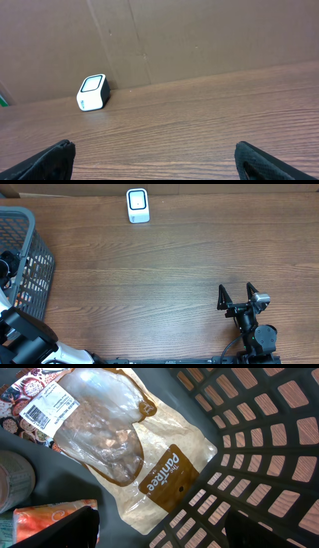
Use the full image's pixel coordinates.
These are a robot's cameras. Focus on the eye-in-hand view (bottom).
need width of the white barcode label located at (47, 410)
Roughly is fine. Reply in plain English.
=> Somewhere near 5 centimetres.
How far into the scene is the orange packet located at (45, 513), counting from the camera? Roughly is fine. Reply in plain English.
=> Close to 16 centimetres.
